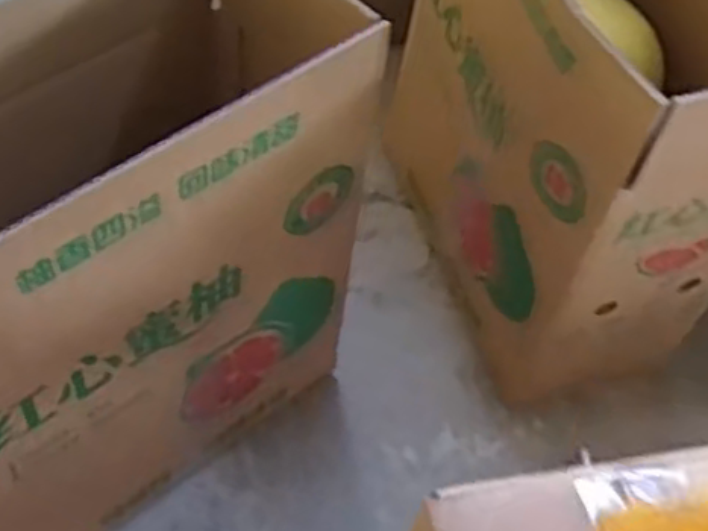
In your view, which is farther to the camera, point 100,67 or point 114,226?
point 100,67

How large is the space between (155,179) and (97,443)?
213 mm

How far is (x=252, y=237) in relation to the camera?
1.910ft

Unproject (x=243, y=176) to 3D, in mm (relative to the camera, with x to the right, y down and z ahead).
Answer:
(-61, -49, 528)

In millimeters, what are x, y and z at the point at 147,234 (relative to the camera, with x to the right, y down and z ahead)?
(-109, -16, 502)

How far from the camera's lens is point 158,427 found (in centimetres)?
65.8

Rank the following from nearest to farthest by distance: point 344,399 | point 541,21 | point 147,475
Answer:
point 541,21 < point 147,475 < point 344,399

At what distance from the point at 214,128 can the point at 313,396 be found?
0.37 meters

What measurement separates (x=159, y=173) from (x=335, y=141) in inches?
5.08

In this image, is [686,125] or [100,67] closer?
[686,125]

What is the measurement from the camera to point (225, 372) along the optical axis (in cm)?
67.4

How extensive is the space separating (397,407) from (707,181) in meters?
0.32

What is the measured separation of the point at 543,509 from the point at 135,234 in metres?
0.24

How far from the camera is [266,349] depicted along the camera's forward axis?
69.8 centimetres

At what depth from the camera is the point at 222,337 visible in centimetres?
63.9

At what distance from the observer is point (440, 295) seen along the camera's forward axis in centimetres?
89.6

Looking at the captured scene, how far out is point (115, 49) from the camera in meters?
0.60

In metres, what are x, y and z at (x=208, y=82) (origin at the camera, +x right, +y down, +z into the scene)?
(-0.102, -0.129, 0.670)

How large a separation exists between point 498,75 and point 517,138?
0.161 ft

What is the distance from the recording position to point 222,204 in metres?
0.53

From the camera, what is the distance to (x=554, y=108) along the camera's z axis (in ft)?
2.00

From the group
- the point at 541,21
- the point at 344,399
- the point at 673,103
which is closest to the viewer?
the point at 673,103

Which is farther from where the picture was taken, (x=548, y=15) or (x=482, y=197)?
(x=482, y=197)
